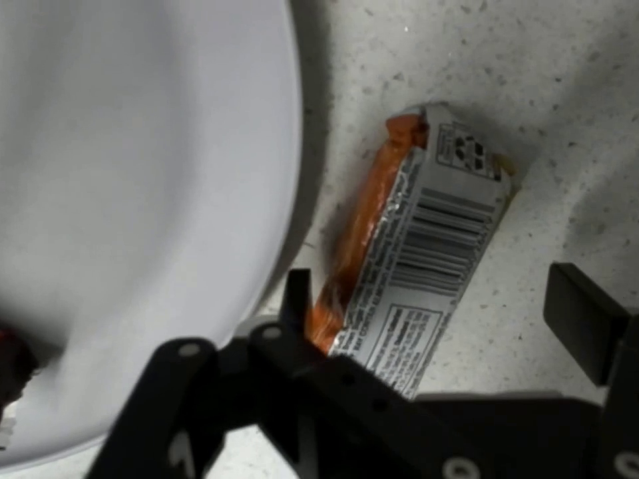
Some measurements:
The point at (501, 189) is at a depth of 143 mm.
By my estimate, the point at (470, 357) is 200 mm from the camera.
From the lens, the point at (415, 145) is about 139 mm away.
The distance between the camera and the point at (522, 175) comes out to 166 mm.
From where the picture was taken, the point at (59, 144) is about 148 mm away.
